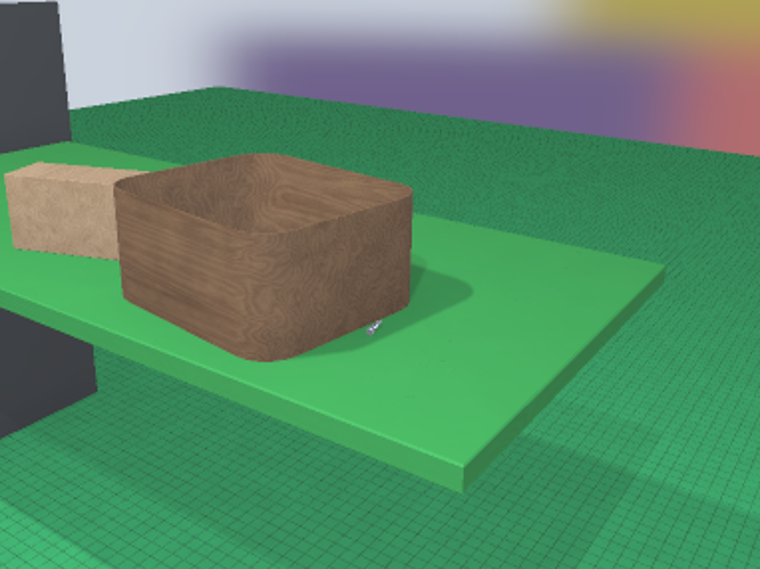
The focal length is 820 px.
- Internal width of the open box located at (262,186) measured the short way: 26.1 cm
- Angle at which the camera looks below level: 22 deg
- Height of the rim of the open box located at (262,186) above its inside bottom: 14.1 cm
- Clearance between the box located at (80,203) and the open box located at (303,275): 7.3 cm
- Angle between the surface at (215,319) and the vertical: 0 deg
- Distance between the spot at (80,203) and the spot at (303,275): 44.3 cm
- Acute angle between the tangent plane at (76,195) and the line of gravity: 0 deg
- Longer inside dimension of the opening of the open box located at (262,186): 30.2 cm
